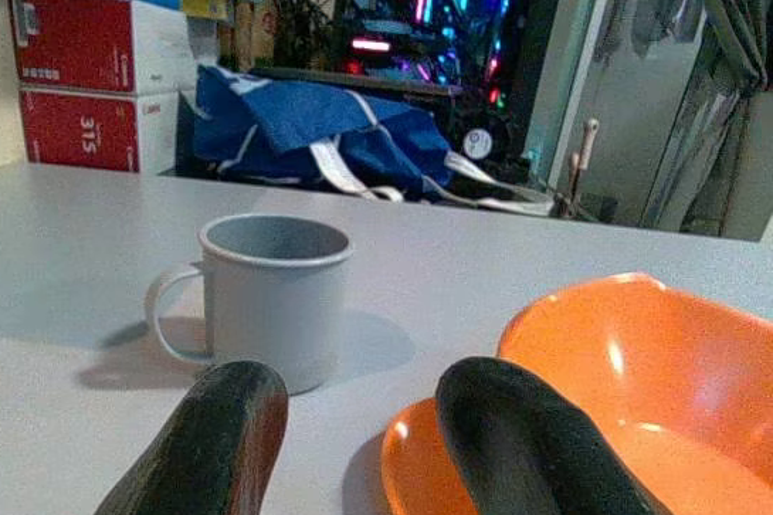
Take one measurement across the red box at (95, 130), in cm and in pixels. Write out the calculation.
True size: about 18.7 cm
Edges: (23, 128), (175, 133)
Size in the image = sqrt((175 - 23)^2 + (133 - 128)^2) = 152 px
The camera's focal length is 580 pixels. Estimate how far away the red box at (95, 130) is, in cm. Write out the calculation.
Distance from the camera = focal length * true size / size in the image = 580 * 18.7 / 152 = 71.4 cm
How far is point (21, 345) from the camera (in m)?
0.330
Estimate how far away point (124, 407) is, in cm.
28.5
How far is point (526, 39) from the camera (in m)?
0.972
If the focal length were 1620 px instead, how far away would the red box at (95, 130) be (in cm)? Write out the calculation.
Distance from the camera = focal length * true size / size in the image = 1620 * 18.7 / 152 = 199.3 cm
